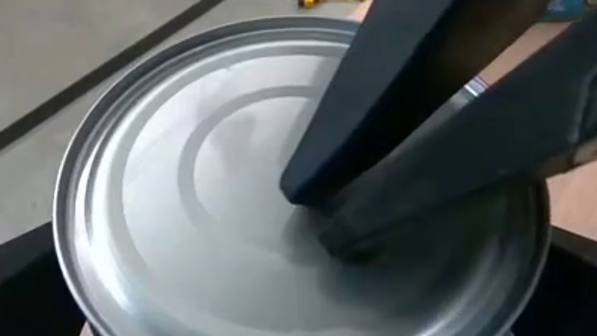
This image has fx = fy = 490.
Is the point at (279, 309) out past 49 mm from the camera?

Yep

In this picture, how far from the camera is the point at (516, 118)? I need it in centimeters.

Roughly 6.1 cm

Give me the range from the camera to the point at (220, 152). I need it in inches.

Roughly 3.5 in

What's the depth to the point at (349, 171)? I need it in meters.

Roughly 0.074 m

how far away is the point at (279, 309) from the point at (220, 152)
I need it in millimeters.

Roughly 31 mm

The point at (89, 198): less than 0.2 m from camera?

Yep

